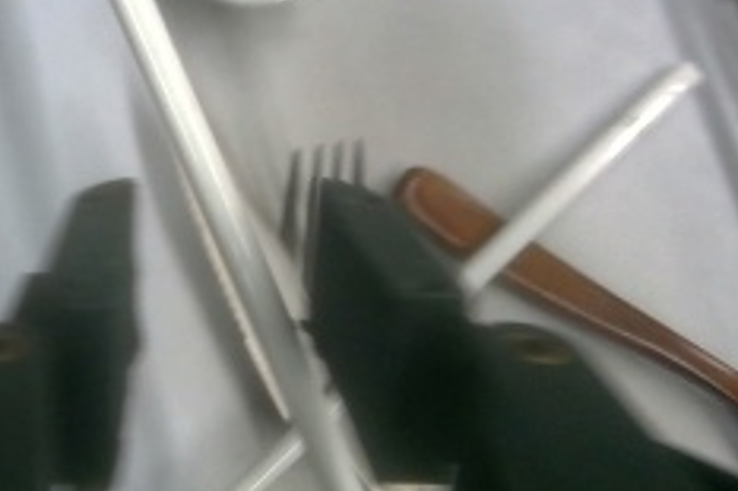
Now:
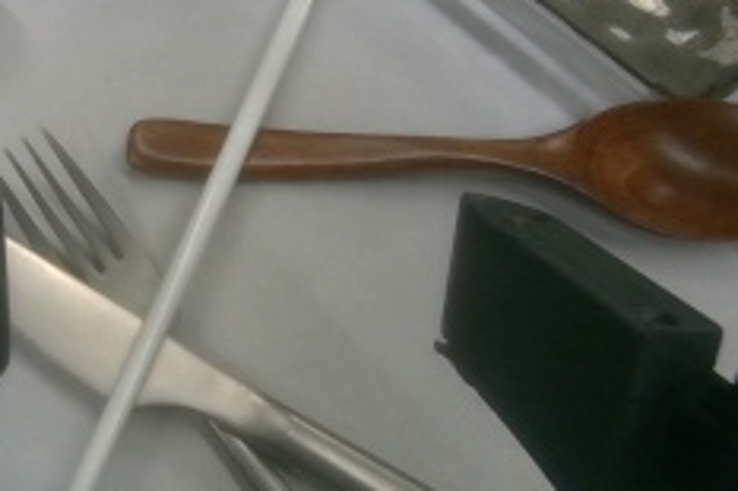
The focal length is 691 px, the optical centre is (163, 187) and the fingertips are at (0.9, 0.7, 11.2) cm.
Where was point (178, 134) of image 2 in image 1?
[451, 202]
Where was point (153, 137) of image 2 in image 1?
[426, 191]
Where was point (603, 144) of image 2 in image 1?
out of view
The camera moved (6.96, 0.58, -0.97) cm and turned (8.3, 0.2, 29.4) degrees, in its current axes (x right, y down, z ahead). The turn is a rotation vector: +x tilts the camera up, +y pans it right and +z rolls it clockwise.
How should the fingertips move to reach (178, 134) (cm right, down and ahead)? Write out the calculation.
In image 1: (451, 202)
Lens distortion: small
Corrected for the turn = (451, 202) rotated by (-8.3, -0.2, -29.4) degrees = (443, 155)
Disparity in x = 443 − 178 = 265 px
Pixels from centre = 443 − 163 = 280 px
Depth = (focal length × move right − pixels from centre × move ahead) ÷ disparity = (691 × 6.96 − 280 × (-0.97)) ÷ 265 = (4809.36 − (-271.6)) ÷ 265 = 5080.96 ÷ 265 = 19.2 cm
Right of the camera = (x − centre x) × depth ÷ focal length = (178 − 163) × 19.2 ÷ 691 = 0.4 cm
Down from the camera = (y − centre y) × depth ÷ focal length = (134 − 187) × 19.2 ÷ 691 = -1.5 cm
From the fingertips = (right, down, depth) − fingertips = (0.4, -1.5, 19.2) − (0.9, 0.7, 11.2) = (-0.5, -2.2, 8.0) cm
Between the fingers? no
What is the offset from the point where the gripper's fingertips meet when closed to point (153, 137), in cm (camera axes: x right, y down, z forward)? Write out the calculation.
In image 1: (426, 191)
Lens distortion: small
Corrected for the turn = (426, 191) rotated by (-8.3, -0.2, -29.4) degrees = (416, 158)
Disparity in x = 416 − 153 = 263 px
Pixels from centre = 416 − 163 = 253 px
Depth = (focal length × move right − pixels from centre × move ahead) ÷ disparity = (691 × 6.96 − 253 × (-0.97)) ÷ 263 = (4809.36 − (-245.41)) ÷ 263 = 5054.77 ÷ 263 = 19.2 cm
Right of the camera = (x − centre x) × depth ÷ focal length = (153 − 163) × 19.2 ÷ 691 = -0.3 cm
Down from the camera = (y − centre y) × depth ÷ focal length = (137 − 187) × 19.2 ÷ 691 = -1.4 cm
From the fingertips = (right, down, depth) − fingertips = (-0.3, -1.4, 19.2) − (0.9, 0.7, 11.2) = (-1.2, -2.1, 8.0) cm
Between the fingers? no
